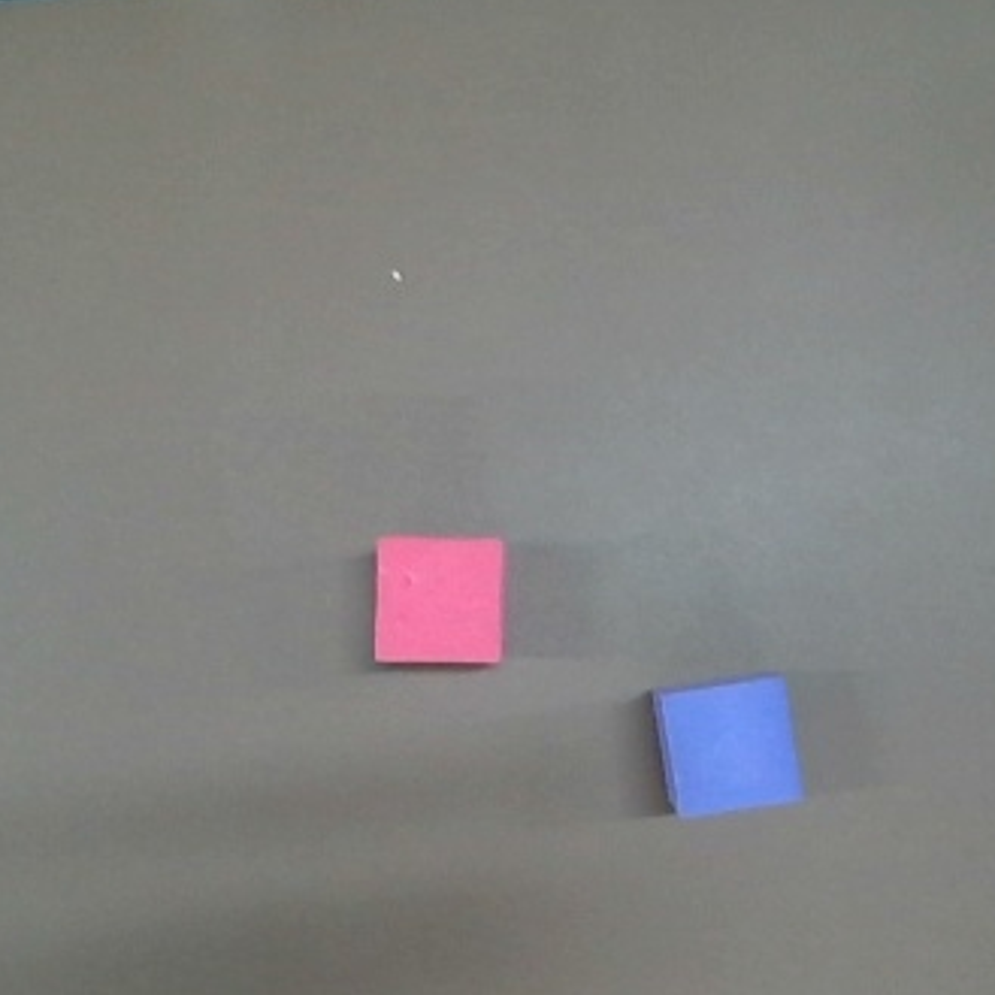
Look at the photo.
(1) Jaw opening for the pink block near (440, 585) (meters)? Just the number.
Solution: 0.058
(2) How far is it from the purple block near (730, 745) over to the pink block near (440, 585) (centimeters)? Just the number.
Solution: 15.6
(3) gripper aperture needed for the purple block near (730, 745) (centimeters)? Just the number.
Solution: 6.1
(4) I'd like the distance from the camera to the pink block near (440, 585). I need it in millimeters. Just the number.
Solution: 554
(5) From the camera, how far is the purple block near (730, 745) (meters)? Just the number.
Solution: 0.553
